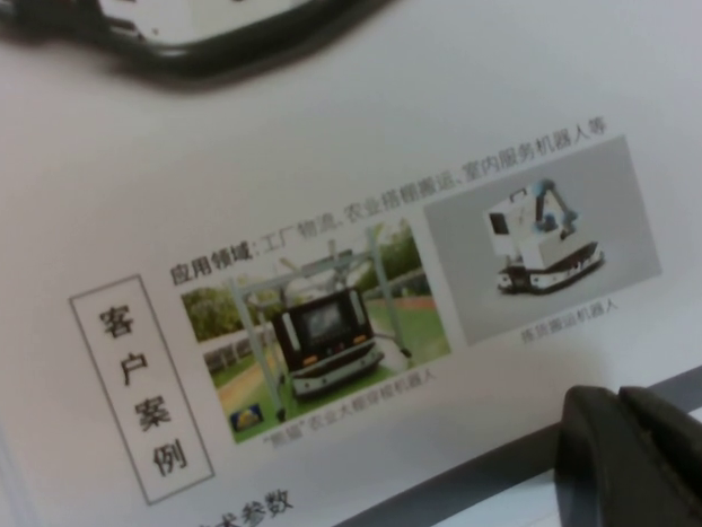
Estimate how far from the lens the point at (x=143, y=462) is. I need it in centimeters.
About 11 cm

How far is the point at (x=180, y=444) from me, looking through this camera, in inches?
About 4 in

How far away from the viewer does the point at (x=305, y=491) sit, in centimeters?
About 11 cm

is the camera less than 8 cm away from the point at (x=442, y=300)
No

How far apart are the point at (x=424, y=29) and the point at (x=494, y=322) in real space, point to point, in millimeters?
About 54 mm

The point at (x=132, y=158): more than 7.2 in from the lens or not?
No

